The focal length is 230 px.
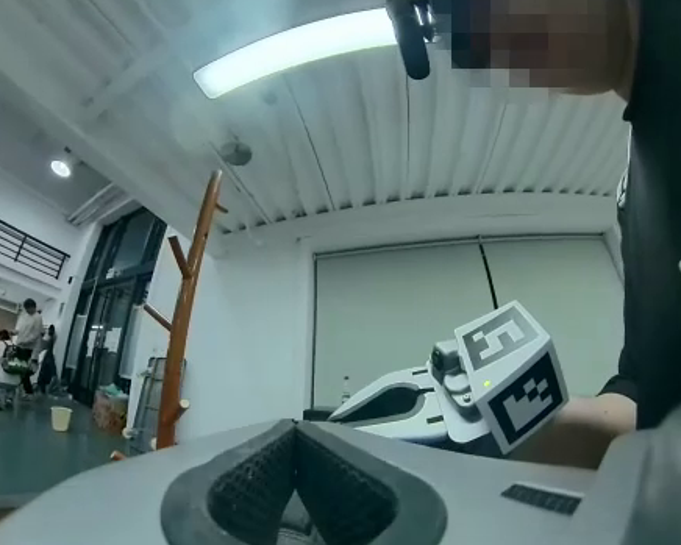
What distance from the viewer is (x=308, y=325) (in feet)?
6.99

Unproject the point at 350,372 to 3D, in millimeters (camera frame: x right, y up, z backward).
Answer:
(110, -875, -1974)

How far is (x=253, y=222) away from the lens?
2.50 meters

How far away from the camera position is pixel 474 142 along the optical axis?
5.642 ft

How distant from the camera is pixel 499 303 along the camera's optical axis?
2.02m

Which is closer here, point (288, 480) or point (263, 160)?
point (288, 480)

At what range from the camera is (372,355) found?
201.2cm

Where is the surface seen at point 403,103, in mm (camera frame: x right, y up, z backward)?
(452, 1126, -1459)

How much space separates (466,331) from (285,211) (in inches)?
95.41

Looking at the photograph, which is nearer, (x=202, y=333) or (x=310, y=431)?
(x=310, y=431)

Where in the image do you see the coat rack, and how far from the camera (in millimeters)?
(186,308), 381 millimeters

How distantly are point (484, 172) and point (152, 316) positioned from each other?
2503 millimetres

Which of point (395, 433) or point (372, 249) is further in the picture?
point (372, 249)

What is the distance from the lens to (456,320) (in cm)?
202.6

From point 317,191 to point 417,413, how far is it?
7.286 ft

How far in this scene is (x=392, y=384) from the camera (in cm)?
20.2

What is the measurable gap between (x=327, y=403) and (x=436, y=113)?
2.42 metres

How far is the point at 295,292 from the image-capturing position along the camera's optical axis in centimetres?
224.1
